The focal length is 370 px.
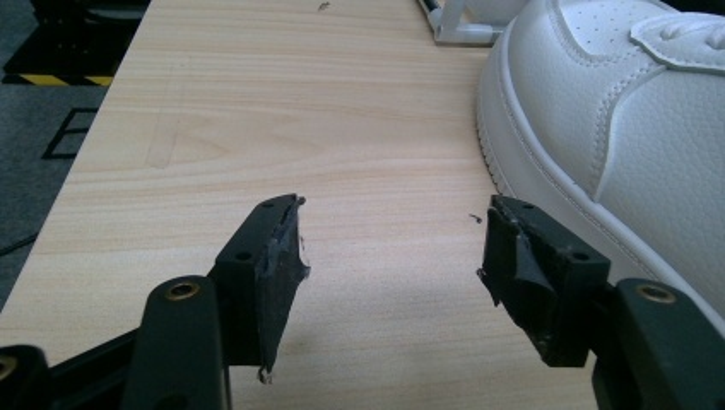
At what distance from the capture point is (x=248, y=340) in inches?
2.78

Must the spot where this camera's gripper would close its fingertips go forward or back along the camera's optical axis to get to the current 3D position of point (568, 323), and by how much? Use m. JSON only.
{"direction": "back", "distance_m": 0.043}

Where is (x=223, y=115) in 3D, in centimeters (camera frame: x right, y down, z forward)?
(-6.6, -4.3, 17.6)

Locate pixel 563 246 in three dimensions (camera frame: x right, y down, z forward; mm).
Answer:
(40, 8, 74)

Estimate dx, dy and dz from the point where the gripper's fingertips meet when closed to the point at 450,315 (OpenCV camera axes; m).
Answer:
(0.020, 0.030, 0.012)

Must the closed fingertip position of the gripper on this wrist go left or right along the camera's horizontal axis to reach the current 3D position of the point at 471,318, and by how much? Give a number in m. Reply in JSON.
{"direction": "right", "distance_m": 0.027}

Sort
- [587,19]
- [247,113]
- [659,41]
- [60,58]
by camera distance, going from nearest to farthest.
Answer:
[659,41] → [587,19] → [247,113] → [60,58]

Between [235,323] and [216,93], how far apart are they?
14.9 cm

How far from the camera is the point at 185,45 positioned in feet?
0.693

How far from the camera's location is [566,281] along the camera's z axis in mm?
69

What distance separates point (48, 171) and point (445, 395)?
1.148m

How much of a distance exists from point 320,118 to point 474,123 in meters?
0.079

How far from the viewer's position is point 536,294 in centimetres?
7.7

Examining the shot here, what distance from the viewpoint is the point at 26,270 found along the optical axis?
11.9 centimetres

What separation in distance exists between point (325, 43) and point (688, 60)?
17.7 cm

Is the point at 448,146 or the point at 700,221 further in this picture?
the point at 448,146

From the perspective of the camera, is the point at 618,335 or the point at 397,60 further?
the point at 397,60

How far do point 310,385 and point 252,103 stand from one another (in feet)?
0.442

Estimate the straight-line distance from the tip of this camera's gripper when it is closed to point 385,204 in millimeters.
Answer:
40

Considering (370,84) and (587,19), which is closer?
(587,19)

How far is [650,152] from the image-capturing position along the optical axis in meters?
0.110

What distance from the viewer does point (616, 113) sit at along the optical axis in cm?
11.9

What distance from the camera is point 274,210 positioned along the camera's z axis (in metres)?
0.088

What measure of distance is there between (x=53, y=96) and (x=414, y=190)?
4.397 feet

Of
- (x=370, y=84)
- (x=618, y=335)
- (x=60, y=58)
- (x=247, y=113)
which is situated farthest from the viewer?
(x=60, y=58)

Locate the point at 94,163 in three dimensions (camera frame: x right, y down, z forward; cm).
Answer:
(-10.9, -1.7, 15.0)

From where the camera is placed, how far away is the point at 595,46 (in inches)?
5.40
